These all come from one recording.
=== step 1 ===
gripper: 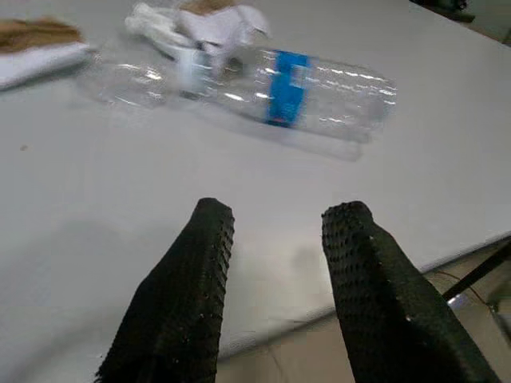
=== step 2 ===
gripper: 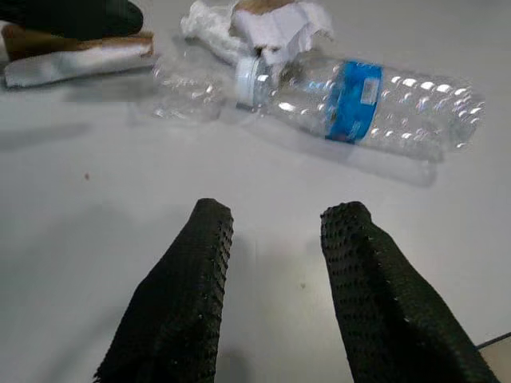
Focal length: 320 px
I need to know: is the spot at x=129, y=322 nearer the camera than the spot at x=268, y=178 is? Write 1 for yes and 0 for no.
1
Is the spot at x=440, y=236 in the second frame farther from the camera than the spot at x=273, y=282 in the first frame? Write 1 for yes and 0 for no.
1
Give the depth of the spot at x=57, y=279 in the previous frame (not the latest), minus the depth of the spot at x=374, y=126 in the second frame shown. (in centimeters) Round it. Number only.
-8
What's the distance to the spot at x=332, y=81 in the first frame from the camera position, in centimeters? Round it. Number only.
23
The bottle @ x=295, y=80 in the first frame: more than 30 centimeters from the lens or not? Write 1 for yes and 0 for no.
0
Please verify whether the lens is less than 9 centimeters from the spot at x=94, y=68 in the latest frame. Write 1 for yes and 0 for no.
0
